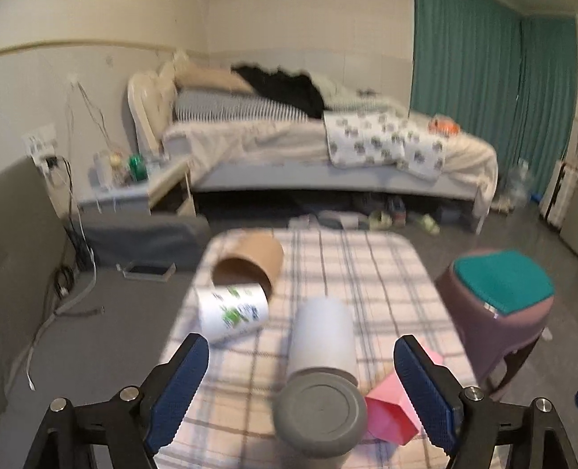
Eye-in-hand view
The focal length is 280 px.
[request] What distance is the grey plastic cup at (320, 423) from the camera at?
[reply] 14.7 cm
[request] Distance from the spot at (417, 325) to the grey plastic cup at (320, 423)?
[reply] 24.9 cm
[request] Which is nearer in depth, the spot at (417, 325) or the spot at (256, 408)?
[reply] the spot at (256, 408)
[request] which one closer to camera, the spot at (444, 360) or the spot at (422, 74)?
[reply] the spot at (444, 360)
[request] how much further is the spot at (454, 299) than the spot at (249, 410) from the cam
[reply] 24.7 cm
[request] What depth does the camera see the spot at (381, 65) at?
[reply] 236.5 cm
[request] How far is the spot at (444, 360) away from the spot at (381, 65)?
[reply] 294.9 cm
